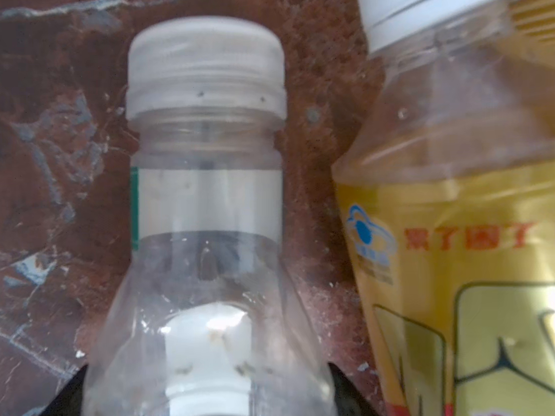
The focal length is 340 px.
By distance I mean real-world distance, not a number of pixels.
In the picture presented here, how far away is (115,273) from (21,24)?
0.08 meters

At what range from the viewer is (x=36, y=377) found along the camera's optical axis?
105 millimetres

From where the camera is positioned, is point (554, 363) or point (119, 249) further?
point (119, 249)

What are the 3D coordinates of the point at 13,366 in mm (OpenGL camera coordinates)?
(-91, -52, -102)

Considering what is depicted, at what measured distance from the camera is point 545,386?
0.256 ft

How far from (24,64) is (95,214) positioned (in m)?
0.05

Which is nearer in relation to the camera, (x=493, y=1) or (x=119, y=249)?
(x=493, y=1)

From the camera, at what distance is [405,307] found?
0.283 ft

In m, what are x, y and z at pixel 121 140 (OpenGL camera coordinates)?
(-0.050, 0.020, -0.099)

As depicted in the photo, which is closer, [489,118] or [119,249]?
[489,118]

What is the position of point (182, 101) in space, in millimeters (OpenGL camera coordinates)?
(-20, 21, -67)

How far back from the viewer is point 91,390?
64 millimetres

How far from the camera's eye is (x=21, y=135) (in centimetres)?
8.9

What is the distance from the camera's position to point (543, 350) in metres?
0.08

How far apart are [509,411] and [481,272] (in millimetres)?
30

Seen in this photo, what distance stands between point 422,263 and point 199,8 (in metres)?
0.09

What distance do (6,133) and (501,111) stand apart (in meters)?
0.12

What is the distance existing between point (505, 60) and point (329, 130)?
1.98 inches

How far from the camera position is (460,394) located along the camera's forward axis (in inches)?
3.38

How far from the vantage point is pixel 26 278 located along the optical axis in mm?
98

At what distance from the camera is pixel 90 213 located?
100 mm
